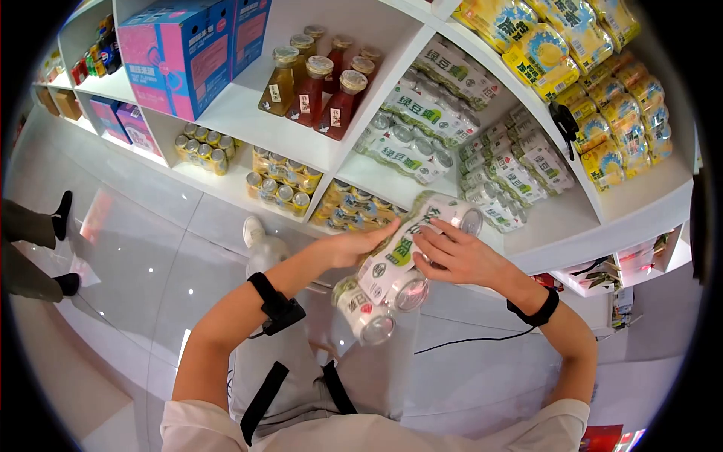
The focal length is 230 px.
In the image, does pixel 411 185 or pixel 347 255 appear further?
pixel 411 185

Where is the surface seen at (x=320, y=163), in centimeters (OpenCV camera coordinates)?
(-8.4, -15.4, 54.2)

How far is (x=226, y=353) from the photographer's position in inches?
8.47

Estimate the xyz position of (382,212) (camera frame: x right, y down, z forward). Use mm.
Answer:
(83, -46, 704)

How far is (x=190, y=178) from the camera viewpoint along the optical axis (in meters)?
0.810

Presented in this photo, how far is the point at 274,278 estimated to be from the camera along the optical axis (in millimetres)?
287

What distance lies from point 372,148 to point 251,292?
44.7 cm

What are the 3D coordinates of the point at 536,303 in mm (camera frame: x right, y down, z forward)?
(255, 107, 240)

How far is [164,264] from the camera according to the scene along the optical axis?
29.43 inches

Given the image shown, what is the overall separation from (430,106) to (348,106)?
0.645ft

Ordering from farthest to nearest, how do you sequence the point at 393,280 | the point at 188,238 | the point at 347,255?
the point at 188,238, the point at 347,255, the point at 393,280

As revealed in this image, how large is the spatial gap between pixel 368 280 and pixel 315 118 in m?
0.425

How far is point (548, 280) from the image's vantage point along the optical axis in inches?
47.14

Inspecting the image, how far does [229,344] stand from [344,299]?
0.179m

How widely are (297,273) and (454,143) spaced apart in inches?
19.63

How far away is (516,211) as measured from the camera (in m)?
0.649

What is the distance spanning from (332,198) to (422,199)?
386 millimetres

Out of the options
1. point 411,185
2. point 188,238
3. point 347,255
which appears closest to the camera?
point 347,255

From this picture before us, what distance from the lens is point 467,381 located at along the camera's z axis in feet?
4.060

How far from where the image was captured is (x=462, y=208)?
297mm

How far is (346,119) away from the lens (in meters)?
0.529

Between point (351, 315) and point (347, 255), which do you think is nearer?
point (351, 315)
